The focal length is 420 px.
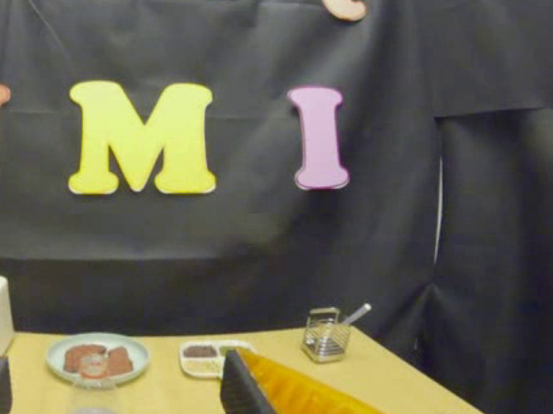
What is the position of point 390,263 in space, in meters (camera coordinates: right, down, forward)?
(0.359, 0.189, 1.263)

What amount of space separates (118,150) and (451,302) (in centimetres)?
110.6

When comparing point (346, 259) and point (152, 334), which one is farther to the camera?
point (346, 259)

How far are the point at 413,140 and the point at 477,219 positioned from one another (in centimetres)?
33.6

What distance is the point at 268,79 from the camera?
1.082 m

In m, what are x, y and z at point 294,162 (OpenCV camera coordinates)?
(0.051, -0.131, 1.111)

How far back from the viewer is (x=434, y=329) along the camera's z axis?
4.202 ft

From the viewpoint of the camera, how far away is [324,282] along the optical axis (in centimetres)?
117.1

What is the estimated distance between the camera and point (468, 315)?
46.52 inches

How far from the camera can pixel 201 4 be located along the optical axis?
1.000 metres

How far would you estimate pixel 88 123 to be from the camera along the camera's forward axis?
889 mm

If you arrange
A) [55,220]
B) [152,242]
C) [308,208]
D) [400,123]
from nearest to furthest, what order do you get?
[55,220], [152,242], [308,208], [400,123]

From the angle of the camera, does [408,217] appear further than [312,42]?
Yes

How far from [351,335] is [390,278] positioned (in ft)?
1.221

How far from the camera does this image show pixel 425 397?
67.1cm

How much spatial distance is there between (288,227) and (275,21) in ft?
2.094

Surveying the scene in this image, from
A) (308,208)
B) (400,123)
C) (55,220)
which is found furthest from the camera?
(400,123)

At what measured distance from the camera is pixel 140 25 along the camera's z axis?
3.062 ft

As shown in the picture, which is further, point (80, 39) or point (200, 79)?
point (200, 79)

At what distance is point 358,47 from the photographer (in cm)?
118.5

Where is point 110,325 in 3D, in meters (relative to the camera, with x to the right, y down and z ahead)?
(-0.374, 0.329, 0.916)

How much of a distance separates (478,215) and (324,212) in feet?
1.636

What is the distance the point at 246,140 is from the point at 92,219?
0.439 meters
